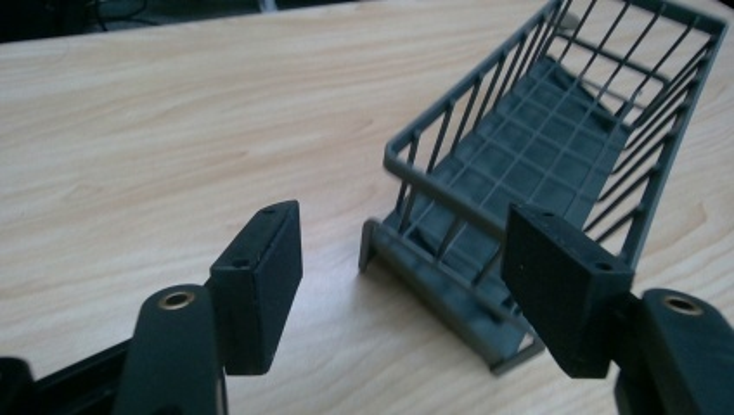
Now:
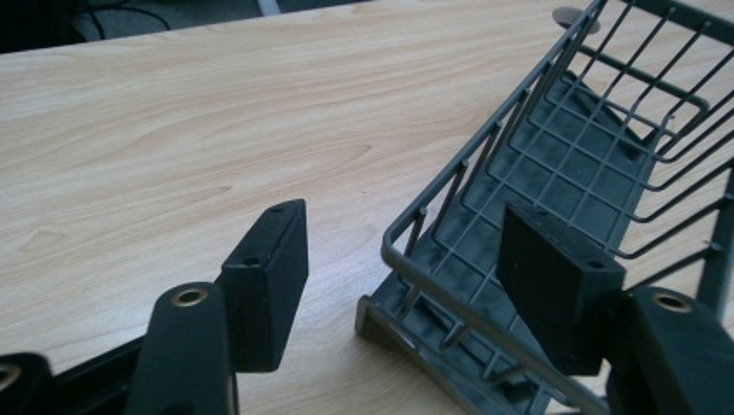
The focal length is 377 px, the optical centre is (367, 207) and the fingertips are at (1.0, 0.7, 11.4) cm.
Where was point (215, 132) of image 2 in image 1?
[233, 106]
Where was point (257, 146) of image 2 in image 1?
[270, 119]
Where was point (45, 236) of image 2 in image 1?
[85, 188]
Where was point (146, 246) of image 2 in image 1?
[173, 198]
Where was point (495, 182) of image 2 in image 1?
[482, 142]
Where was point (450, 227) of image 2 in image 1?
[442, 176]
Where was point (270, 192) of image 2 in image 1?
[283, 157]
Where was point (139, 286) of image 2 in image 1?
[168, 230]
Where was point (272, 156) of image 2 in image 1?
[284, 127]
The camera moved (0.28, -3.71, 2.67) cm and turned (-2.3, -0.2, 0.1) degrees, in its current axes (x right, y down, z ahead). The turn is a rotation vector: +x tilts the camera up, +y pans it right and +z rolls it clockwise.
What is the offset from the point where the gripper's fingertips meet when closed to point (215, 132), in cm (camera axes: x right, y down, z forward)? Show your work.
Match in image 1: (233, 106)
Lens distortion: small
Without the rotation = (233, 106) rotated by (2.3, 0.2, -0.1) degrees = (233, 90)
Parallax in y = 90 − 132 = -42 px
Pixels from centre = 90 − 207 = -117 px
Depth = (focal length × move down − pixels from centre × move ahead) ÷ parallax = (377 × (-3.71) − (-117) × 2.67) ÷ (-42) = (-1398.67 − (-312.39)) ÷ (-42) = -1086.28 ÷ (-42) = 25.9 cm
Right of the camera = (x − centre x) × depth ÷ focal length = (215 − 367) × 25.9 ÷ 377 = -10.4 cm
Down from the camera = (y − centre y) × depth ÷ focal length = (132 − 207) × 25.9 ÷ 377 = -5.2 cm
From the fingertips = (right, down, depth) − fingertips = (-10.4, -5.2, 25.9) − (1.0, 0.7, 11.4) = (-11.4, -5.9, 14.5) cm
Between the fingers? no
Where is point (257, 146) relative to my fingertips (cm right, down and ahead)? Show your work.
Match in image 1: (270, 119)
Lens distortion: small
Without the rotation = (270, 119) rotated by (2.3, 0.2, -0.1) degrees = (270, 103)
Parallax in y = 103 − 146 = -43 px
Pixels from centre = 103 − 207 = -104 px
Depth = (focal length × move down − pixels from centre × move ahead) ÷ parallax = (377 × (-3.71) − (-104) × 2.67) ÷ (-43) = (-1398.67 − (-277.68)) ÷ (-43) = -1120.99 ÷ (-43) = 26.1 cm
Right of the camera = (x − centre x) × depth ÷ focal length = (257 − 367) × 26.1 ÷ 377 = -7.6 cm
Down from the camera = (y − centre y) × depth ÷ focal length = (146 − 207) × 26.1 ÷ 377 = -4.2 cm
From the fingertips = (right, down, depth) − fingertips = (-7.6, -4.2, 26.1) − (1.0, 0.7, 11.4) = (-8.6, -4.9, 14.7) cm
Between the fingers? no
